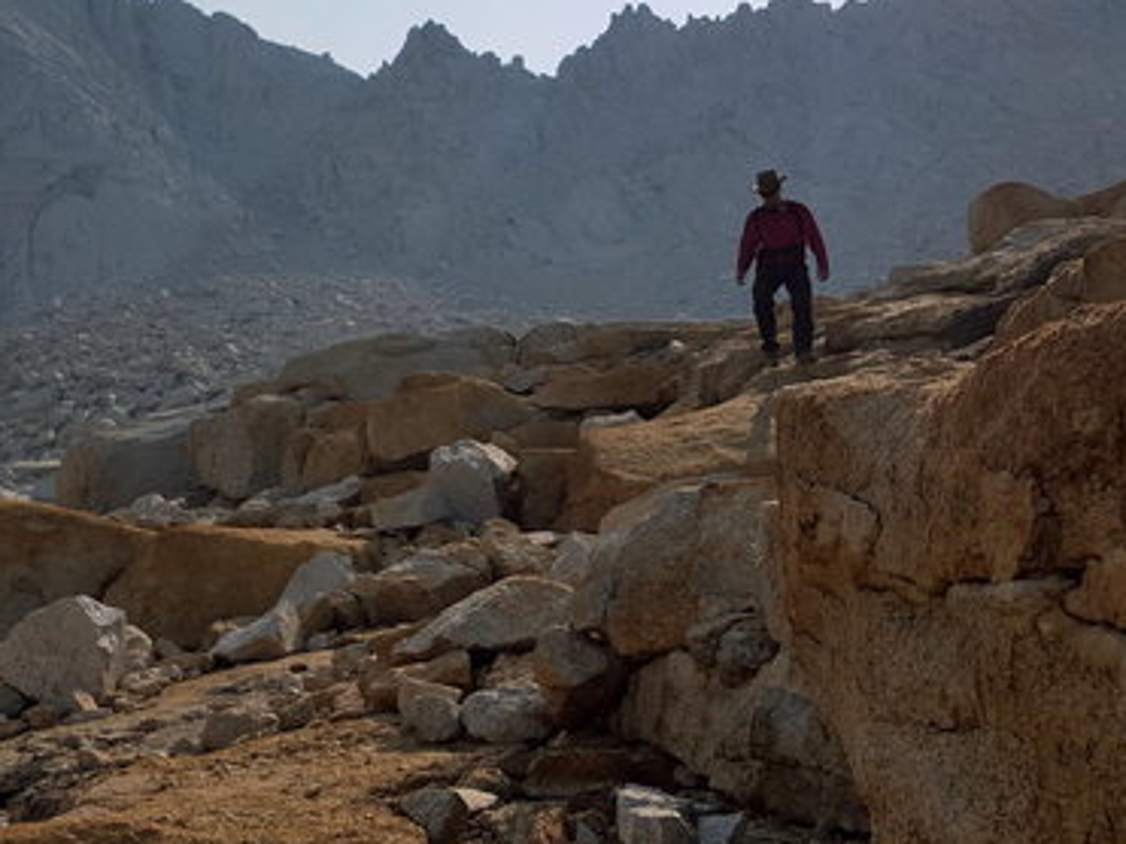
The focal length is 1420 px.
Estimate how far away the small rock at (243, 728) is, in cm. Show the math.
Edge pixels: (196, 741), (278, 714)
Physical span: about 31.5 cm
Span in the image = sqrt((278 - 196)^2 + (741 - 714)^2) = 86 px
Distance from the camera = focal length * physical span / span in the image = 1420 * 31.5 / 86 = 520.1 cm
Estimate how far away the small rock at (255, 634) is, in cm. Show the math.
Edge pixels: (215, 661), (300, 620)
Physical span: about 42.6 cm
Span in the image = sqrt((300 - 215)^2 + (661 - 620)^2) = 94 px
Distance from the camera = focal length * physical span / span in the image = 1420 * 42.6 / 94 = 643.5 cm
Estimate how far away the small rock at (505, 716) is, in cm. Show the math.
Edge pixels: (460, 716), (550, 716)
Physical span: about 28.2 cm
Span in the image = 550 - 460 = 90 px
Distance from the camera = focal length * physical span / span in the image = 1420 * 28.2 / 90 = 444.9 cm
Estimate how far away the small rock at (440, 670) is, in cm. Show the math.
Edge pixels: (396, 668), (473, 681)
Physical span: about 27.1 cm
Span in the image = sqrt((473 - 396)^2 + (681 - 668)^2) = 78 px
Distance from the camera = focal length * physical span / span in the image = 1420 * 27.1 / 78 = 493.4 cm
